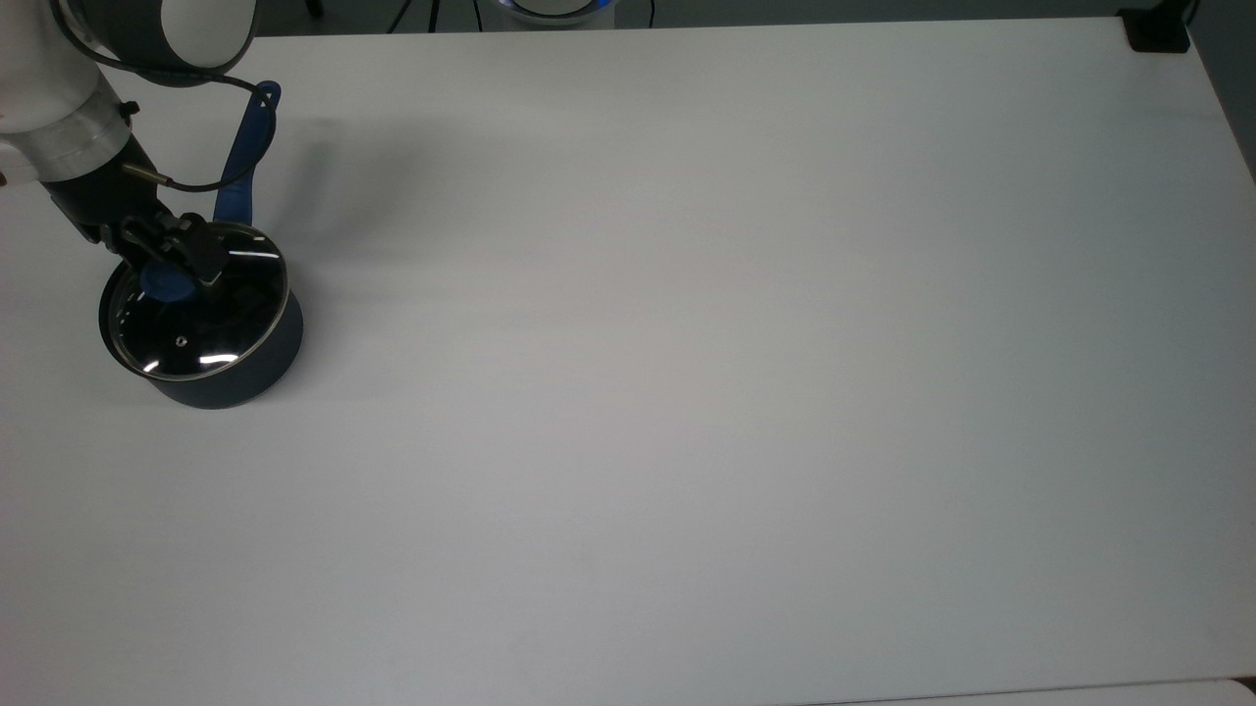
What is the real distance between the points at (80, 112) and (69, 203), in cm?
8.8
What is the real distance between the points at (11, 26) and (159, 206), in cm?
17.9
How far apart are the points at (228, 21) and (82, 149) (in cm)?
15.6
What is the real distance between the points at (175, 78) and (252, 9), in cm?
6.9
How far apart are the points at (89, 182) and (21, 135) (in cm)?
5.9
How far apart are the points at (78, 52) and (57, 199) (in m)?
0.119
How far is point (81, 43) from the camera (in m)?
0.608
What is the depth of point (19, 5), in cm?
54.4
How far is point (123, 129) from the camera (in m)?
0.644
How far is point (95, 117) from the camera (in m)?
0.616
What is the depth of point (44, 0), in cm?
56.7
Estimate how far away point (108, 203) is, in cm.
66.4
